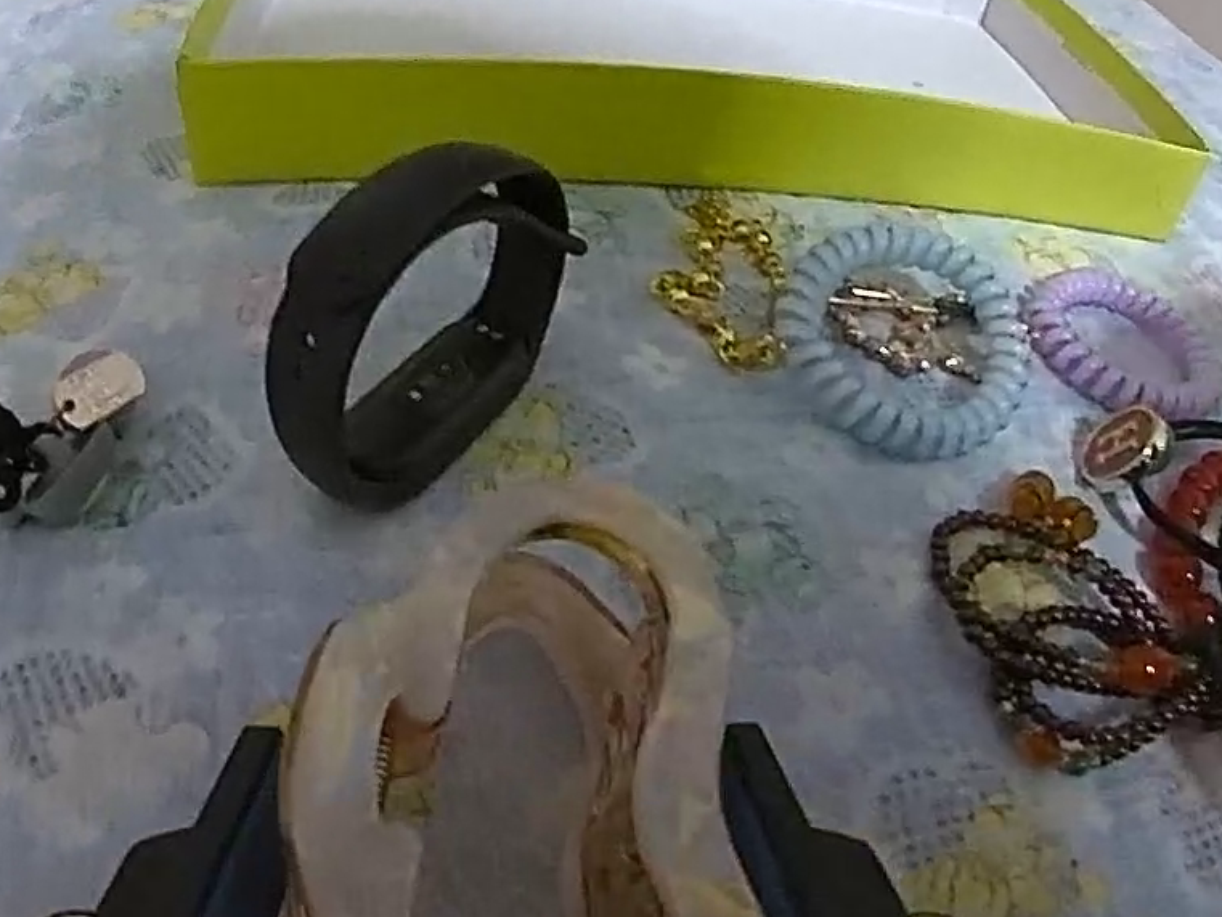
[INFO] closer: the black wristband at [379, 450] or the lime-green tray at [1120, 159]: The black wristband.
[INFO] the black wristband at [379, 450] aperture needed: 59 millimetres.
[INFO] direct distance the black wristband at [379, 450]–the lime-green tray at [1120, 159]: 212 millimetres.
